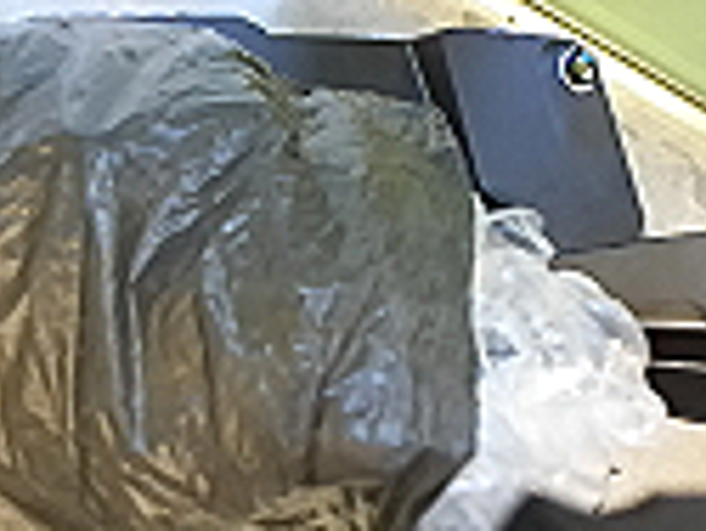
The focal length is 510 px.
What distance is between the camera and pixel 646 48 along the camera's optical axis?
3.235 feet

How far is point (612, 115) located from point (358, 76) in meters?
0.323

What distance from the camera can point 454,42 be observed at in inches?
22.33

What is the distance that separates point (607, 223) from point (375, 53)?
1.085 ft

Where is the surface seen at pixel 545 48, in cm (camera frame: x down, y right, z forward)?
(-26.1, 23.0, 60.7)

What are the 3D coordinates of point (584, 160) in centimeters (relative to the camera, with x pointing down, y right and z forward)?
(-12.3, 27.3, 59.6)

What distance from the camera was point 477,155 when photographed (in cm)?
54.3

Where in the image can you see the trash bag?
(211,285)

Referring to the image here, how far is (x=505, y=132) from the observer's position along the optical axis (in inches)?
22.13

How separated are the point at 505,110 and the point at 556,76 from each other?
0.095 m

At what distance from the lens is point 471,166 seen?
54.6 centimetres

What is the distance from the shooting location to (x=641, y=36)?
972 millimetres

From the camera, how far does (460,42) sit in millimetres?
569

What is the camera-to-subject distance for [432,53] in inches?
22.72

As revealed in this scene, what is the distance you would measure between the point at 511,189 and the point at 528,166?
0.121 feet
